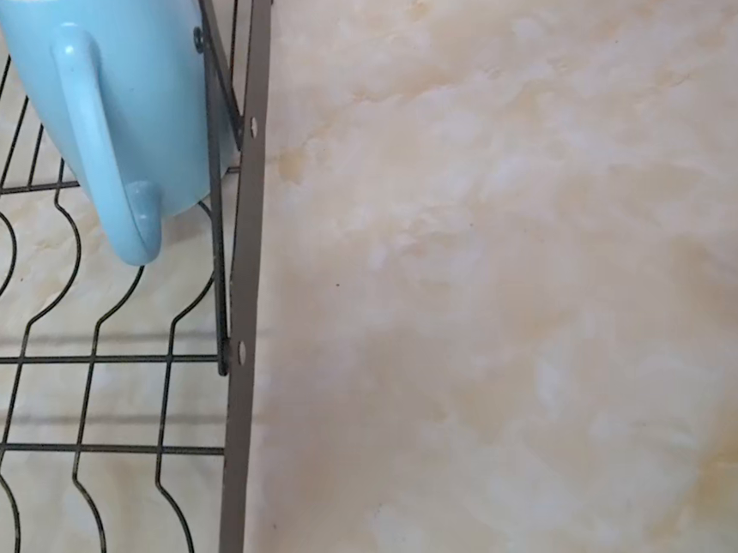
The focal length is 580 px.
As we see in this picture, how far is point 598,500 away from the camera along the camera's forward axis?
0.779 feet

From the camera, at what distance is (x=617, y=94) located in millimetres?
319

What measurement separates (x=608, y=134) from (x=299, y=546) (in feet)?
0.723

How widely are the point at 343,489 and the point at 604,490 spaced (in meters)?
0.091

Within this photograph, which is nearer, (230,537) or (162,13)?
(230,537)

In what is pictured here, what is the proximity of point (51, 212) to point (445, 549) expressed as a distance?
0.228m

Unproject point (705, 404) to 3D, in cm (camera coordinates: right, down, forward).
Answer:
(11.6, 4.5, 25.5)

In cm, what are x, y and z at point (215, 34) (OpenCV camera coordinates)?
(-5.4, -8.0, 20.0)

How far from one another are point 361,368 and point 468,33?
184 mm

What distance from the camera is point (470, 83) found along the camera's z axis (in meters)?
0.324

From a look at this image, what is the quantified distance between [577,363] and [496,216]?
0.069 m

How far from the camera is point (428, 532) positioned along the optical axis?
0.748ft

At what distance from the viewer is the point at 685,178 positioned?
0.299m

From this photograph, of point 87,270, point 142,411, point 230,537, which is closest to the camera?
point 230,537

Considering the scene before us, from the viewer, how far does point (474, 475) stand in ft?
0.782

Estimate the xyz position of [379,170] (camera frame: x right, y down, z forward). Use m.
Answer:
(0.002, -0.048, 0.300)

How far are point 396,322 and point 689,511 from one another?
115 mm

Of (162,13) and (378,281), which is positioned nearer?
(162,13)

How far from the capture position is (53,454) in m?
0.211

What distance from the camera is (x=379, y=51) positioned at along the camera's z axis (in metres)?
0.335

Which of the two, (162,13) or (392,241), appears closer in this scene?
(162,13)

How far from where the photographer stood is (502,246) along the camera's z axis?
28.3 cm

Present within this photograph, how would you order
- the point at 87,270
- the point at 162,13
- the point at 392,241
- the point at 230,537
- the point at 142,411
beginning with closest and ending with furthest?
the point at 230,537 < the point at 162,13 < the point at 142,411 < the point at 87,270 < the point at 392,241
